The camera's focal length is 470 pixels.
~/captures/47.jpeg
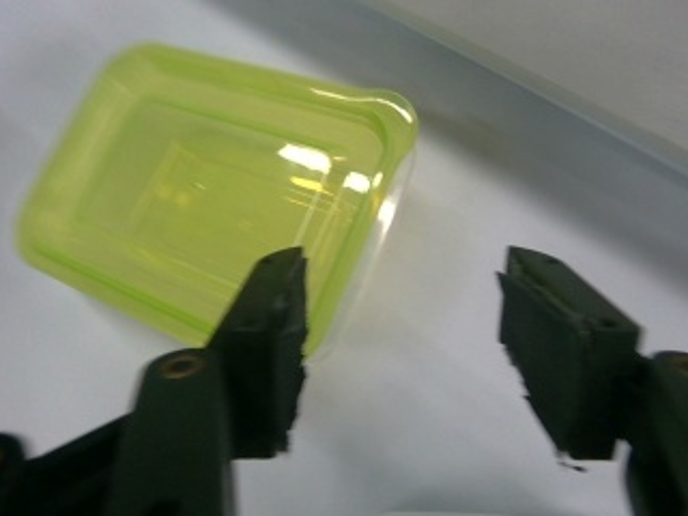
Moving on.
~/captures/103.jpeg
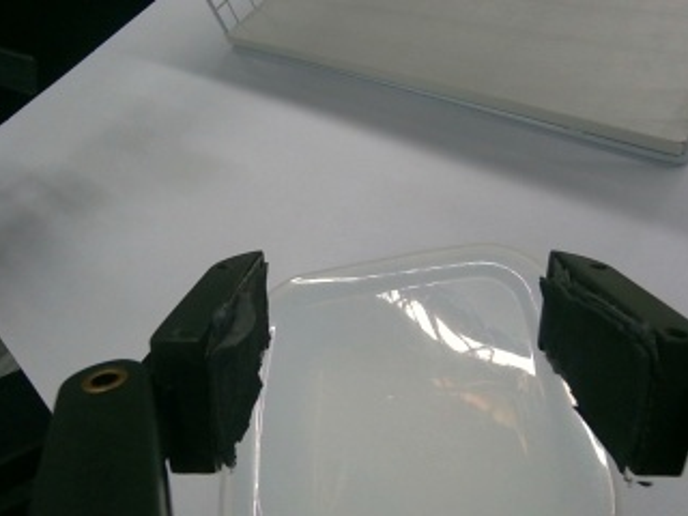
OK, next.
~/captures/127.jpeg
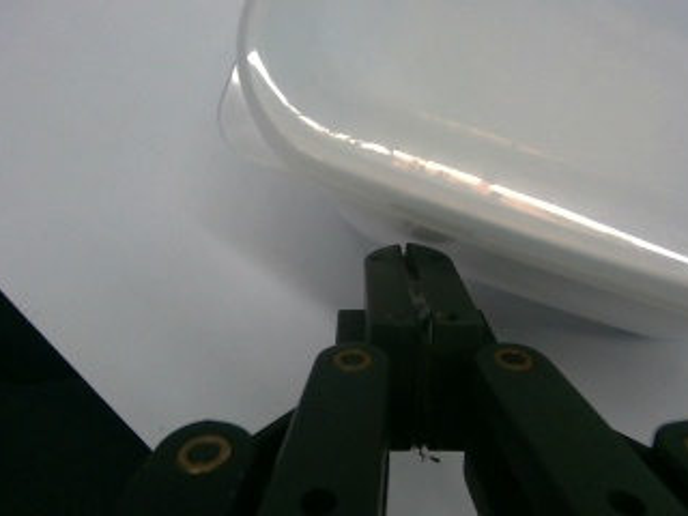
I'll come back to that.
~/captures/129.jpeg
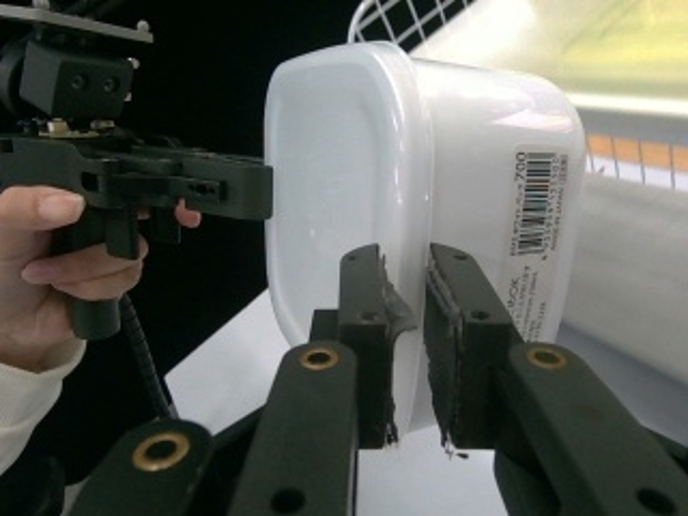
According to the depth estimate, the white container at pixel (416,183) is 0.112 m from the camera.
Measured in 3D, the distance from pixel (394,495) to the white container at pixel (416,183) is 0.293 m.
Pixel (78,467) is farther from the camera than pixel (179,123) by 0.237 m.
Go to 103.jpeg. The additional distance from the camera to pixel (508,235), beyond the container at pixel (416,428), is 0.038 m.
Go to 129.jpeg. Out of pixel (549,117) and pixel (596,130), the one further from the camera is pixel (596,130).
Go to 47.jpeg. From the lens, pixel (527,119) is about 0.210 m away.
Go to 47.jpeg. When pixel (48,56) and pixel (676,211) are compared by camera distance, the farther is pixel (48,56).
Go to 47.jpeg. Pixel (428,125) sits 0.222 m from the camera.
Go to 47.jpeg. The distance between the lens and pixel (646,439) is 0.064 m.
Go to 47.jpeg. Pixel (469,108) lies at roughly 0.219 m from the camera.
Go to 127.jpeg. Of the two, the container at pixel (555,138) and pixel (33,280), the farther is pixel (33,280).
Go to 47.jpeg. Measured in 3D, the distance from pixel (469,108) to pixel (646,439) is 0.183 m.
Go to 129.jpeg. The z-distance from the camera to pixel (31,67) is 0.214 m.
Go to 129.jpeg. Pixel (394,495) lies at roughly 0.335 m from the camera.
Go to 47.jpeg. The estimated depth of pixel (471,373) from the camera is 0.188 m.
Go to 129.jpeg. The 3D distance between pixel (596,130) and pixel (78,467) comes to 1.512 m.
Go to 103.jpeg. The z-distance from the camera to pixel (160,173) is 0.383 m.
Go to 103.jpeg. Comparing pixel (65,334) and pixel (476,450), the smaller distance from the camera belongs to pixel (476,450).
